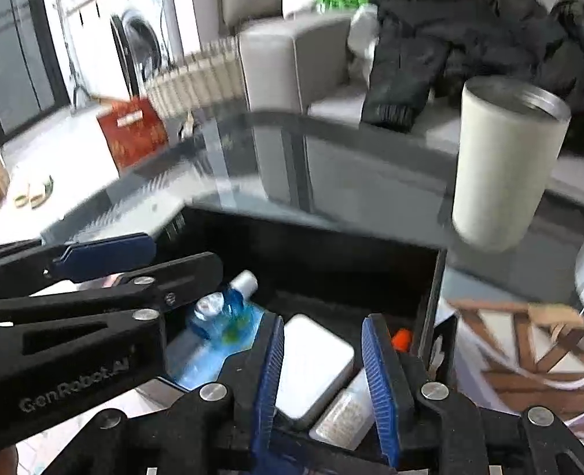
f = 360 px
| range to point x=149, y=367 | 3 in |
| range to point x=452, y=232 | 12 in |
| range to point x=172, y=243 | 9 in |
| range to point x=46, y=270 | 5 in |
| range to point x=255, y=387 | 3 in |
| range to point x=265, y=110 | 22 in |
